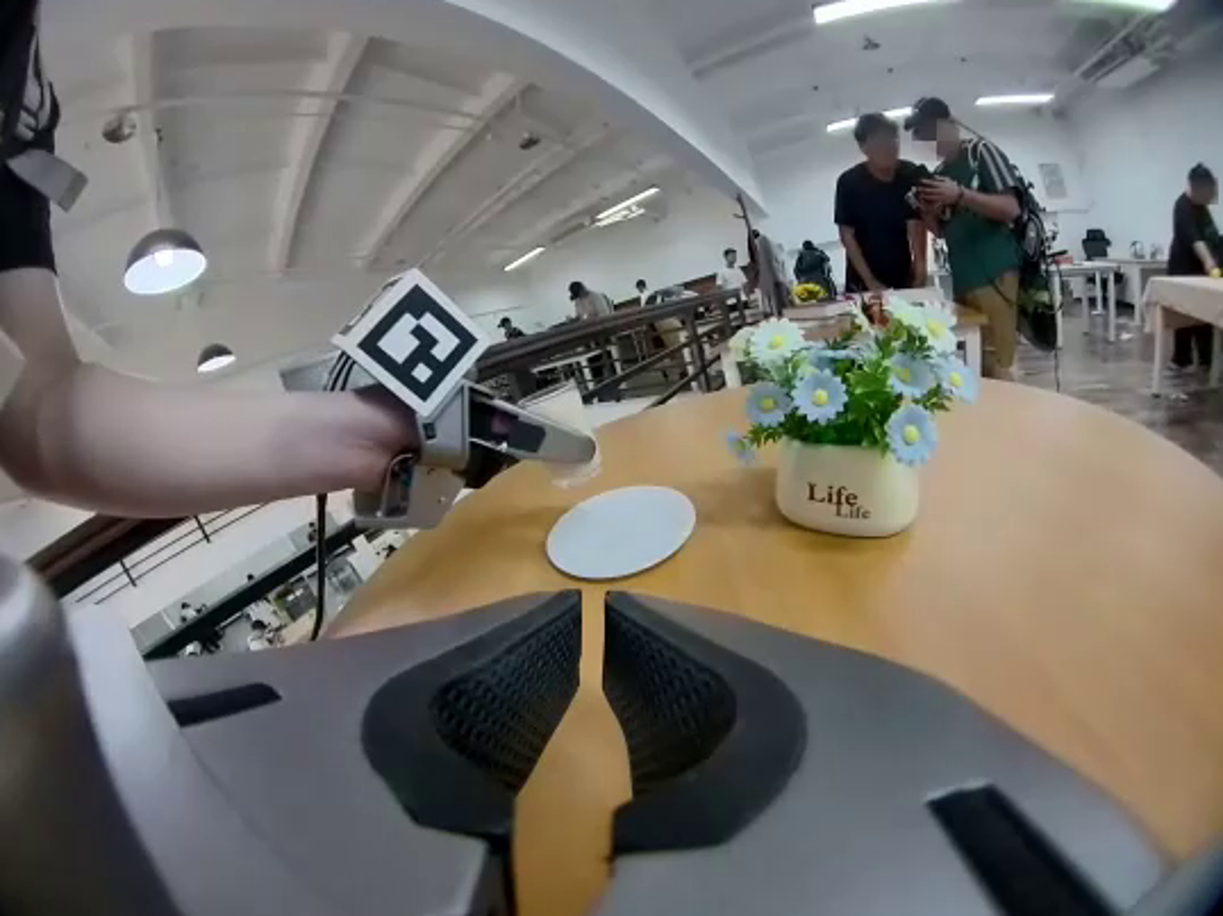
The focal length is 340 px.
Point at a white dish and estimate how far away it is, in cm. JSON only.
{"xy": [624, 533], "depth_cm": 33.1}
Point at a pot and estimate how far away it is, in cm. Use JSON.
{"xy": [855, 492], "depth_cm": 22.1}
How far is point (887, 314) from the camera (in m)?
0.200
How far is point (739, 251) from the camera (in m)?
5.283
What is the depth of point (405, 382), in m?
0.184
